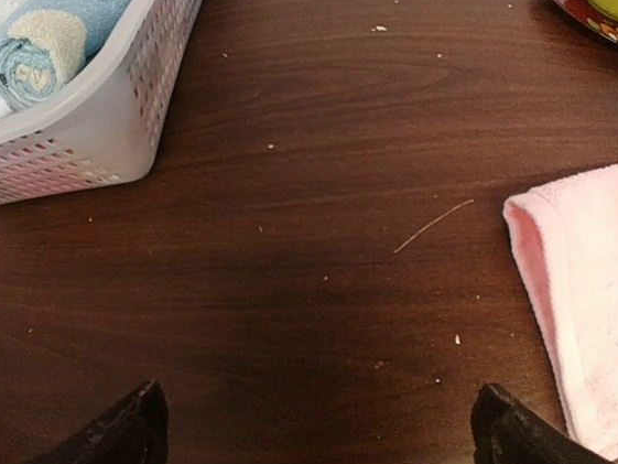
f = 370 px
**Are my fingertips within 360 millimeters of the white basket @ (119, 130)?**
yes

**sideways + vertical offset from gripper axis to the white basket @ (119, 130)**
104 millimeters left, 57 millimeters up

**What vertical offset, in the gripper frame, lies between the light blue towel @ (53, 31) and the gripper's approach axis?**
111 millimeters up

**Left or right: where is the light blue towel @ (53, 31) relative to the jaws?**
left

